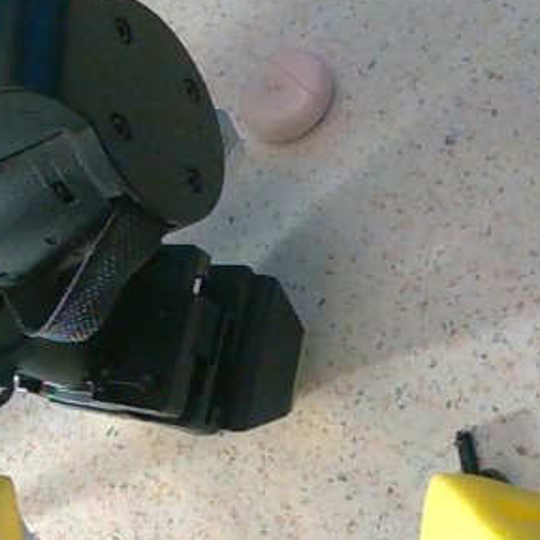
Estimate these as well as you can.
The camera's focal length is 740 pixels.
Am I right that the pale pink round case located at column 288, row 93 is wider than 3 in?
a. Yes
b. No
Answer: b
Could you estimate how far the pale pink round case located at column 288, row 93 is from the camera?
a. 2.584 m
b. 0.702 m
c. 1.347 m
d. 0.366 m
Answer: d
